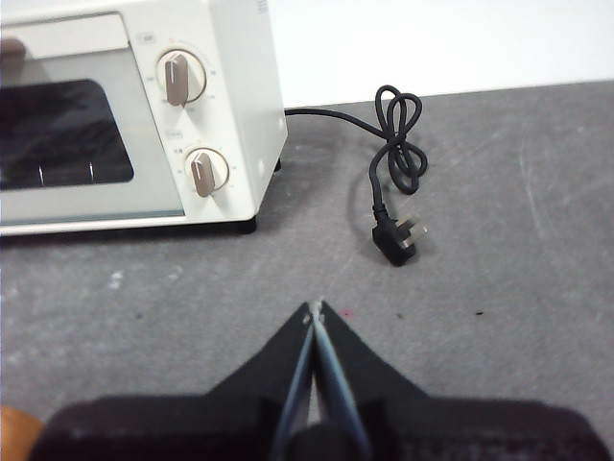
how to center the jaws on the potato seen at (15, 426)? left or right, up or down, how much
Give it in centimeters. -> About 13.9 cm left and 8.5 cm down.
How much farther forward along the gripper's pointing direction is the potato seen at (15, 426) than the fingertips in centimeters? -> The potato seen at (15, 426) is 3.8 cm ahead.
